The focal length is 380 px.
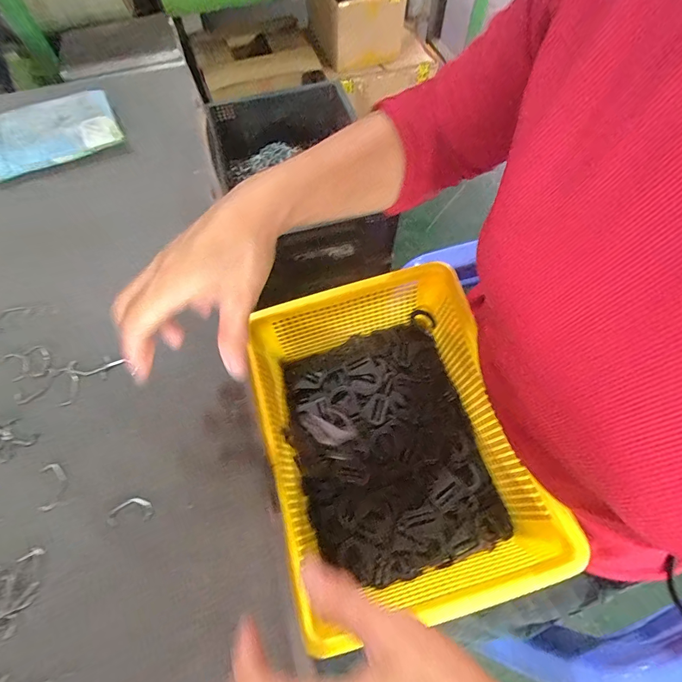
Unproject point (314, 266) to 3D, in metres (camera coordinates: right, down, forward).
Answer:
(-0.041, -0.115, 0.586)

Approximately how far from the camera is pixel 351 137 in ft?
0.964

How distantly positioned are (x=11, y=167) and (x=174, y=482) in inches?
17.80

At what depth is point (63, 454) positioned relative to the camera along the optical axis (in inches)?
12.39

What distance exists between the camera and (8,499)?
298 millimetres

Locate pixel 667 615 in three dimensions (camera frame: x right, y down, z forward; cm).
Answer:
(32.7, 27.5, 38.0)

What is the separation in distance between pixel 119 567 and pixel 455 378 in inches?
13.60

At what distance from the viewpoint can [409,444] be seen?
1.299 ft

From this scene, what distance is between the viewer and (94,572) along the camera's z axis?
0.894 ft

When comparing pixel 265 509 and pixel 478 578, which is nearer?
pixel 265 509

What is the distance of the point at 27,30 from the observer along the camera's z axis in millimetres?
1107

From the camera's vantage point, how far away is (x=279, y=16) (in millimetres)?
1682

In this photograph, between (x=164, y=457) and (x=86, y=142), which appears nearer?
(x=164, y=457)

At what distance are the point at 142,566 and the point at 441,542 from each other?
250 millimetres

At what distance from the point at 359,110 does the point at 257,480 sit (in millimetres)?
1598

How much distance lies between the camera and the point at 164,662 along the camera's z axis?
0.816 feet

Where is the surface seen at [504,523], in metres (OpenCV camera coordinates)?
(0.162, 0.181, 0.375)

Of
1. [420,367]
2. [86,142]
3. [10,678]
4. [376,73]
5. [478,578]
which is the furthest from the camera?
[376,73]

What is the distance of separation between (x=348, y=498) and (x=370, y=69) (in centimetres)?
165.6

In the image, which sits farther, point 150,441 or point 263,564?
point 150,441

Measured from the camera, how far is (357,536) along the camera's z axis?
361mm

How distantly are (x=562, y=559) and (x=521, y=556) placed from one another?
7.8cm

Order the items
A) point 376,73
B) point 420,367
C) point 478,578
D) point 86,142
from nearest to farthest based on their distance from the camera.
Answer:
point 478,578 < point 420,367 < point 86,142 < point 376,73
